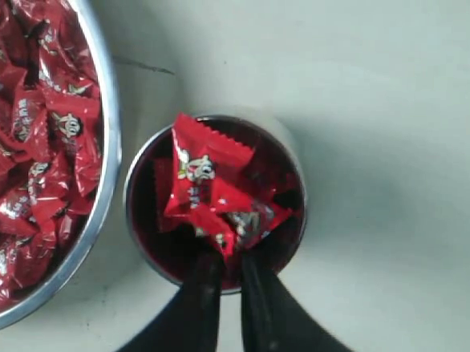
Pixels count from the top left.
To get the top candy at x=202, y=188 straight ahead of the gripper, up or down in its camera view? Answer in a sentence. The gripper should go up.
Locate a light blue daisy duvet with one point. This image doesn't seem to have a light blue daisy duvet in it.
